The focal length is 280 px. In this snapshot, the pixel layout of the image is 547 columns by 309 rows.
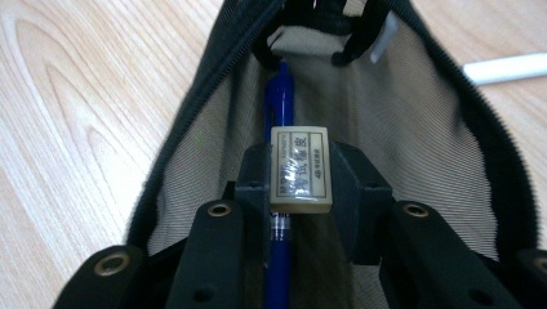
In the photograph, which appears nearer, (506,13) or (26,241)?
(26,241)

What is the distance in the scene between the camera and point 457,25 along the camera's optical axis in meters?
0.172

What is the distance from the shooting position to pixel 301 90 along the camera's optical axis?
0.521ft

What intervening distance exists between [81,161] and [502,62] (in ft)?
0.765

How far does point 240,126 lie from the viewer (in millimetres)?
153

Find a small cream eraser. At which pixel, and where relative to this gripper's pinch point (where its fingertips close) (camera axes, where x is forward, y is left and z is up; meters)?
(301,169), offset (-0.018, -0.001, 0.001)

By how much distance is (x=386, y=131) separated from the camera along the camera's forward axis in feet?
0.502

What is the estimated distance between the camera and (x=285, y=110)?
0.148 meters

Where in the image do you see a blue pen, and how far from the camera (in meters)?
(278,116), 0.147 meters

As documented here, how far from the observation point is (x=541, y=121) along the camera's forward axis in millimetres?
156

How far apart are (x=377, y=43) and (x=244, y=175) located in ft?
0.329

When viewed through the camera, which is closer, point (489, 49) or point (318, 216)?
point (318, 216)

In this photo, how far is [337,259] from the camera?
135 millimetres

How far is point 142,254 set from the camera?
2.41 inches

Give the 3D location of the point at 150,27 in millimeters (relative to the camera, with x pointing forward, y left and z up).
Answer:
(170, 75, 77)

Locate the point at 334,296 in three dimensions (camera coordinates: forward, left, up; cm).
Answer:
(13.1, -2.9, -6.7)

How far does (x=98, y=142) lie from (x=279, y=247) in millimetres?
111

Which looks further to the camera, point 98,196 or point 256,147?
point 98,196

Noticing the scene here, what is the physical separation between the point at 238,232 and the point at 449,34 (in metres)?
0.182
